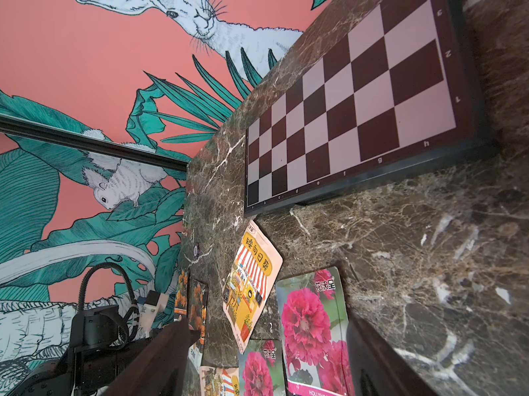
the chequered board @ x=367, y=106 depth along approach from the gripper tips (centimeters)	14.4
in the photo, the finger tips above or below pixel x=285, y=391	above
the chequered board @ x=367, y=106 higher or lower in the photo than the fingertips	higher
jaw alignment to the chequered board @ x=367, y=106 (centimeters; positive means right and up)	(+8.7, +7.2)
